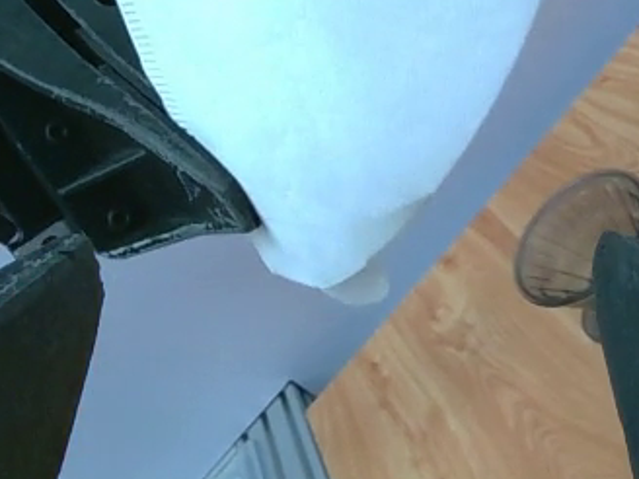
The point at (343, 349) has a depth from the camera of 89.2 centimetres.
Between the point at (41, 312) and the point at (115, 199), the distance is 11.5 centimetres.
The distance between the camera and the point at (585, 386) comes out to 57.6 centimetres.
Going straight from the point at (507, 263) to the point at (585, 386) covers 16.9 centimetres.
Judging by eye, the point at (499, 174) is 84.2 centimetres from the camera.
